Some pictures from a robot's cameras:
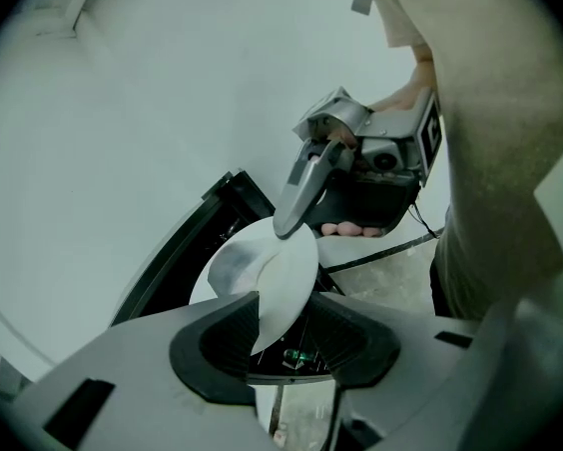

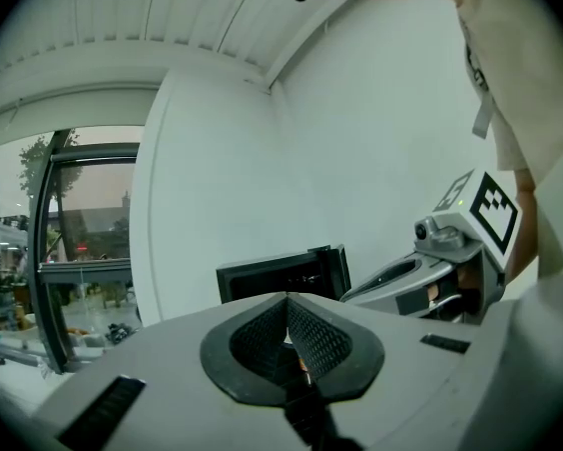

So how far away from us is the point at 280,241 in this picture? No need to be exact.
38 inches
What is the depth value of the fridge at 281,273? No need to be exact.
19 inches
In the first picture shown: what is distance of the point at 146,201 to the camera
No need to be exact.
20 inches
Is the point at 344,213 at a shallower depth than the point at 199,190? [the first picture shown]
yes
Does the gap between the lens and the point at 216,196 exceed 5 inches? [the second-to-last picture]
yes
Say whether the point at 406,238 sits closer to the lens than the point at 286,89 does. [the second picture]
yes
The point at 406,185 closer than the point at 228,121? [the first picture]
yes
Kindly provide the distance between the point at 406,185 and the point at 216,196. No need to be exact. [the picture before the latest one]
13 inches
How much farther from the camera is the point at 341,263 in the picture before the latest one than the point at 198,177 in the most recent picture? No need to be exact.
13 inches
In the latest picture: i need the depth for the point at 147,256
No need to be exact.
21 inches
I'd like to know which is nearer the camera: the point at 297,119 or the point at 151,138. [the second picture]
the point at 151,138
